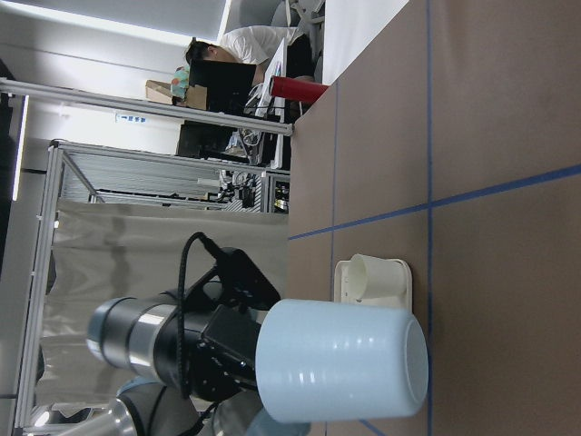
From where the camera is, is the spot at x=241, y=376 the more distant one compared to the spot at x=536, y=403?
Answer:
No
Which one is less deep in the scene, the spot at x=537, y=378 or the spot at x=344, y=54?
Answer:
The spot at x=537, y=378
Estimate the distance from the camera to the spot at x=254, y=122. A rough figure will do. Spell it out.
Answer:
Fifty-six inches
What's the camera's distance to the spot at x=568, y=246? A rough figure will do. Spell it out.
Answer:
Seventeen inches
